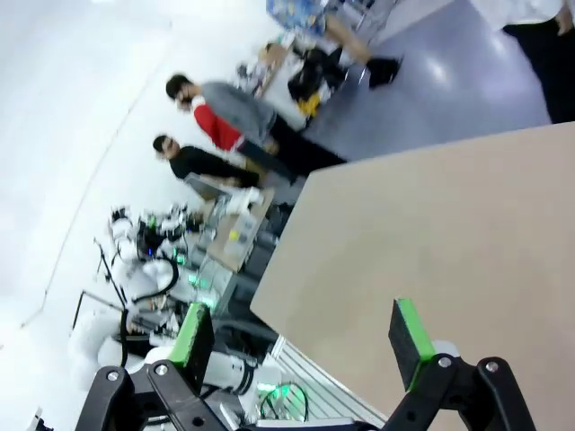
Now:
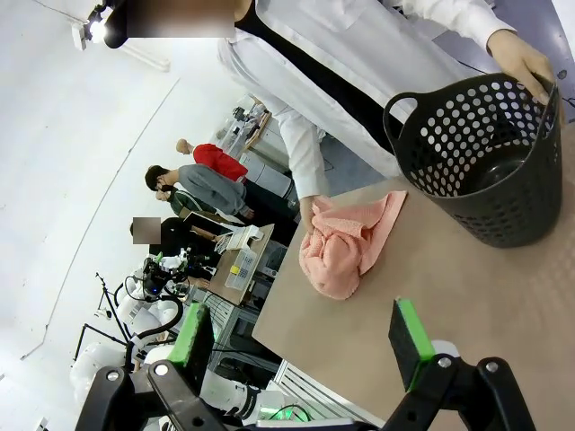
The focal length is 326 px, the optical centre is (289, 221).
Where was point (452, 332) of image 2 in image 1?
[459, 330]
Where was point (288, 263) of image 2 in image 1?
[289, 234]
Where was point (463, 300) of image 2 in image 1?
[473, 297]
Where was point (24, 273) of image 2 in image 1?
[23, 239]
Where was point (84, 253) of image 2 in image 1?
[82, 217]
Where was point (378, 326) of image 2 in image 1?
[381, 313]
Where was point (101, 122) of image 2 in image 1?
[99, 84]
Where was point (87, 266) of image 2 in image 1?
[86, 229]
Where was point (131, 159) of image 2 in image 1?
[131, 120]
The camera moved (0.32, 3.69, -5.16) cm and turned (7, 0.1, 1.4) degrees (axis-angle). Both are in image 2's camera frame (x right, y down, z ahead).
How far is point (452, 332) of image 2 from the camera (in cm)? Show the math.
Match in image 1: (459, 330)
Lens distortion: too large to triangulate
Estimated depth: about 49.8 cm
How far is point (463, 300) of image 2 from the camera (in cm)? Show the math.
Match in image 1: (473, 297)
Lens distortion: too large to triangulate
Estimated depth: about 51.2 cm
